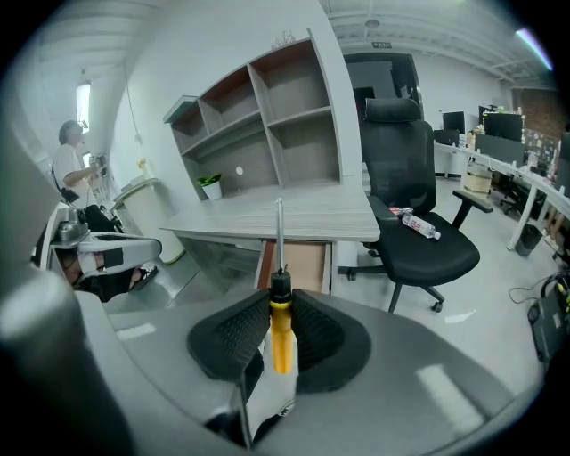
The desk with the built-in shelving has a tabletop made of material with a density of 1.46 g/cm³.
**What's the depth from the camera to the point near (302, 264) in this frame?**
about 15.6in

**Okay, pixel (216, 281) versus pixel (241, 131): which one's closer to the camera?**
pixel (241, 131)

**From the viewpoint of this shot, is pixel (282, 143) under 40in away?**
yes

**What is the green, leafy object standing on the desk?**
A potted plant

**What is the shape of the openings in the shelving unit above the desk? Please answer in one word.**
Rectangular

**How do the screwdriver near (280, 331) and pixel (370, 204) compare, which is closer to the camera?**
the screwdriver near (280, 331)

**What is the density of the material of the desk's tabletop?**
1.46 g/cm³

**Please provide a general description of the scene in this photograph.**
The photograph shows an office interior seen through a wide-angle lens, with a gripper in the foreground holding a tool. A desk with built-in shelving stands against a wall, next to an office chair. A person is visible on the left, and further workstations with monitors occupy the right side.

